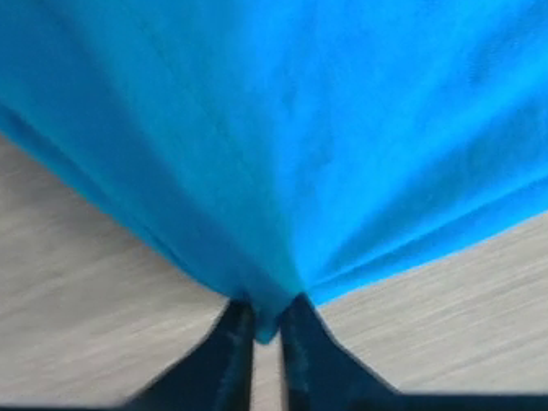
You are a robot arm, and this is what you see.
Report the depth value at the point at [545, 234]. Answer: 166 millimetres
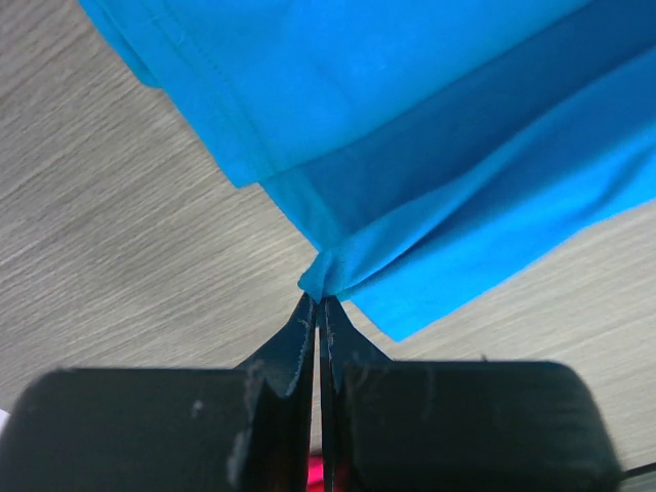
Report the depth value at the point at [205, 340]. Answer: 242 millimetres
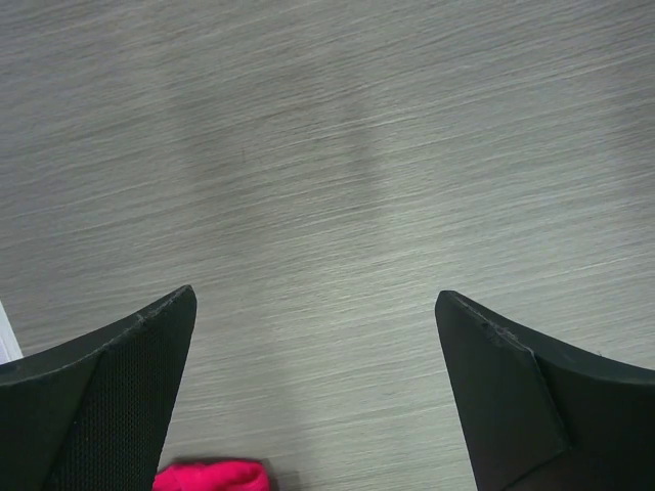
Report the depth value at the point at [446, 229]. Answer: 340 millimetres
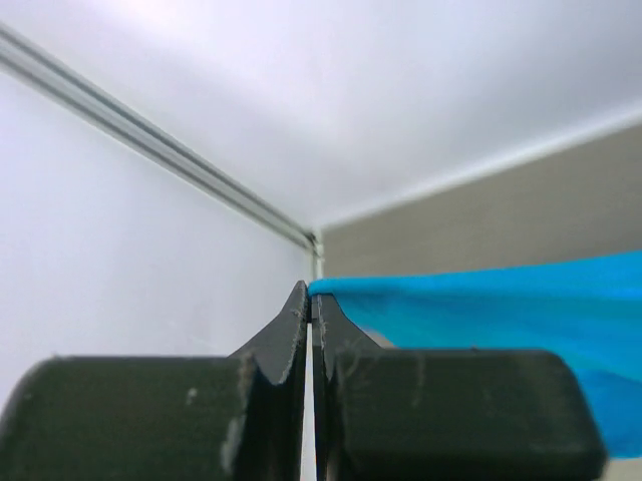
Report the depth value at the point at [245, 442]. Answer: 34 millimetres
